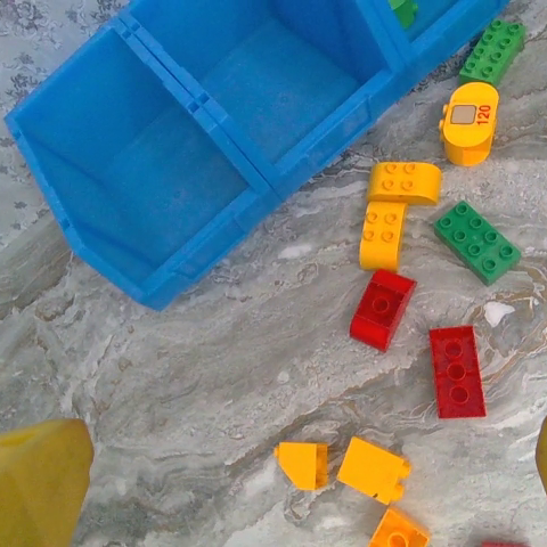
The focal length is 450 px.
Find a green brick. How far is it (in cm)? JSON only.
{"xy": [465, 233], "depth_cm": 34.9}
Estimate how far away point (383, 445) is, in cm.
33.8
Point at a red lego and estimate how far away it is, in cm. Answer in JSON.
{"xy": [386, 295], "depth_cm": 35.5}
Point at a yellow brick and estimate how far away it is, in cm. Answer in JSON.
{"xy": [409, 182], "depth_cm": 37.8}
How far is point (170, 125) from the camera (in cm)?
51.6
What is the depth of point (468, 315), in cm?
34.9
